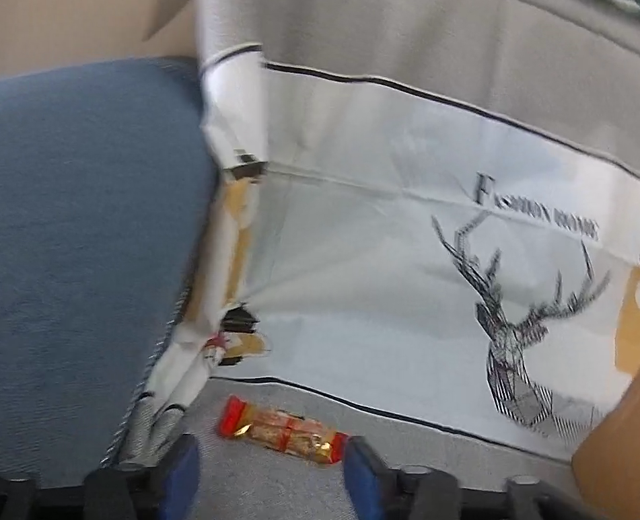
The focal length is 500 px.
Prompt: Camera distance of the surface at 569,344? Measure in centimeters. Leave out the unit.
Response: 42.4

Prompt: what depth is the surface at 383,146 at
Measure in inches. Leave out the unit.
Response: 16.4

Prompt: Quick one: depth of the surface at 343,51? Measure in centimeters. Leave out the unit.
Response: 40.2

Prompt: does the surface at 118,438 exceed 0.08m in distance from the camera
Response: yes

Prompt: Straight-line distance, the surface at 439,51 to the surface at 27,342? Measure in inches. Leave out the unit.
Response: 15.7

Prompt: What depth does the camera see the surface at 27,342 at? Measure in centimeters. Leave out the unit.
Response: 11.9

